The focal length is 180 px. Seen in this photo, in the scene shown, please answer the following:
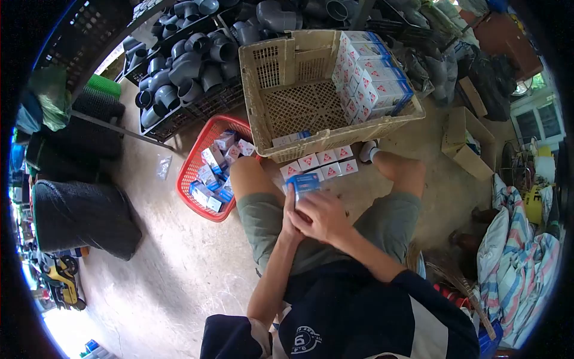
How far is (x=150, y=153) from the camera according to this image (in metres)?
0.922

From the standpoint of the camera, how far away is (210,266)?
952 mm

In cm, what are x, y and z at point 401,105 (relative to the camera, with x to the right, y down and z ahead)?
(34.1, -23.9, 45.2)

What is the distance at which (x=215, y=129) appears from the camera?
0.818 meters

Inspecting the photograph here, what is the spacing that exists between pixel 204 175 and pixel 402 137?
1.150 m

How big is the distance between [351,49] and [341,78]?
6.30 inches

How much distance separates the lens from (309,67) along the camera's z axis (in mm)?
598

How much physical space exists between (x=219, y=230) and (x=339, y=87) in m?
0.941

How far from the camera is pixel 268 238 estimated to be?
1.433 feet

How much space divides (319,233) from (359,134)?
1.106 feet

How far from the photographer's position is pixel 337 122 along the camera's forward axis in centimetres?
65.2

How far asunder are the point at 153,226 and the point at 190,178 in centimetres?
58.3

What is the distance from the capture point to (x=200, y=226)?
0.963 m

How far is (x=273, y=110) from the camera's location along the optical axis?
65.7 cm

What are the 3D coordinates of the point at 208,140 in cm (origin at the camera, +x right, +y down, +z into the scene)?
(-40.5, -20.8, 82.3)

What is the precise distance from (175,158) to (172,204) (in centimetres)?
29.1

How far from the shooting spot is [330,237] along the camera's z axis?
354 mm

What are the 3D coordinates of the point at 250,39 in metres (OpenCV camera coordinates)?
(-0.176, -0.631, 0.607)
